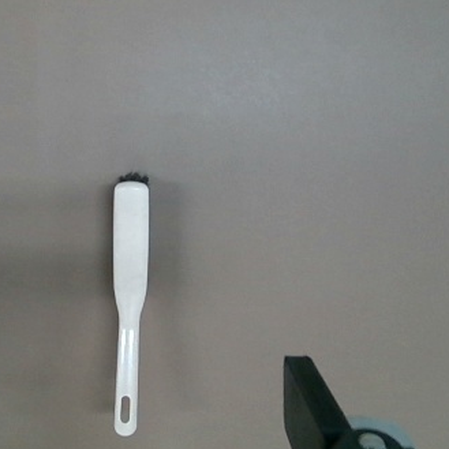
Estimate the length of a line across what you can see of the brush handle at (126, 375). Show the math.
Physical span ≈ 12.1 cm
Edge pixels: (125, 436), (128, 328)
Span in pixels = √((128 − 125)² + (436 − 328)²) = 108 px
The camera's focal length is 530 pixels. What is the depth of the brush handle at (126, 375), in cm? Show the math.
Distance from the camera = focal length × physical span ÷ span in pixels = 530 × 12.1 ÷ 108 = 59.4 cm
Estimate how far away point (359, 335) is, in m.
0.650
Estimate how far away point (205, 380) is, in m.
0.655
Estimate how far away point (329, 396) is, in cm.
14.9
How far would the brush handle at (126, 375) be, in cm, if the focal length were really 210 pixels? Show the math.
Distance from the camera = focal length × physical span ÷ span in pixels = 210 × 12.1 ÷ 108 = 23.5 cm
